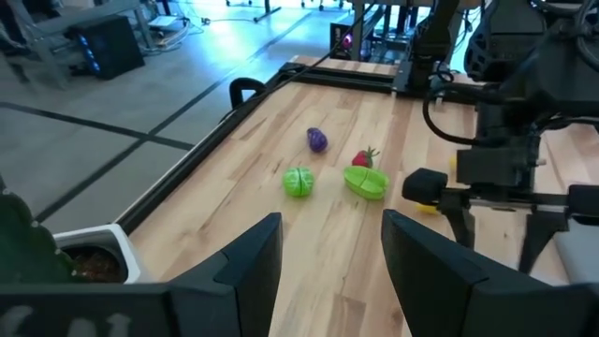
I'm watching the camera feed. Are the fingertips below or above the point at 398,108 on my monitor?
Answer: The fingertips appear below the point at 398,108 in the frame.
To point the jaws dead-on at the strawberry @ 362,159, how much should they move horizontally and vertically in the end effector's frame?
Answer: Go 94 mm to the right and 108 mm down.
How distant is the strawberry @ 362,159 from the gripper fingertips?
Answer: Around 440 mm to the strawberry @ 362,159.
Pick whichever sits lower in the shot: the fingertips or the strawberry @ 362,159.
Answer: In the shot, the fingertips appear lower than the strawberry @ 362,159.
